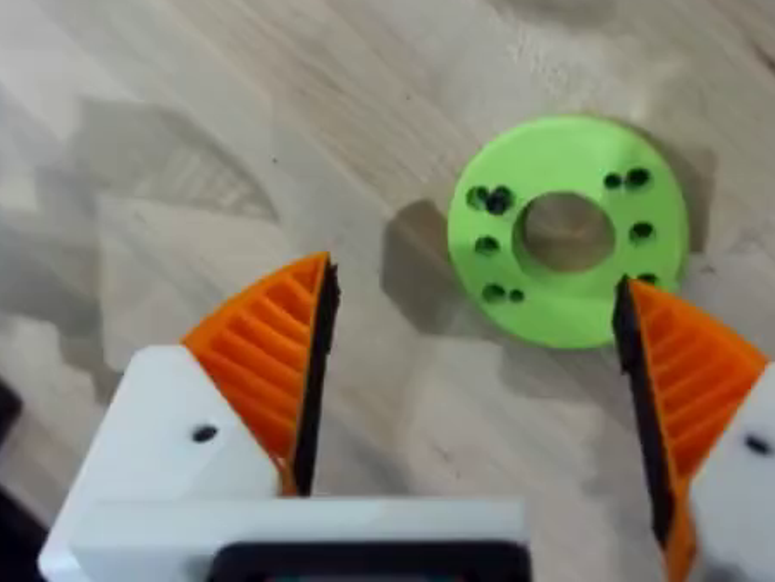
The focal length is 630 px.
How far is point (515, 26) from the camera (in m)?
0.236
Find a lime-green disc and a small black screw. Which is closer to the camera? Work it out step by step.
Lime-green disc: pixel (576, 154), depth: about 22.4 cm
Small black screw: pixel (205, 433), depth: about 13.3 cm
Compare the depths: 13.3 < 22.4
Closer: small black screw
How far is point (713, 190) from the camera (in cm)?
23.6
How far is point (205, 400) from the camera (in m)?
0.139
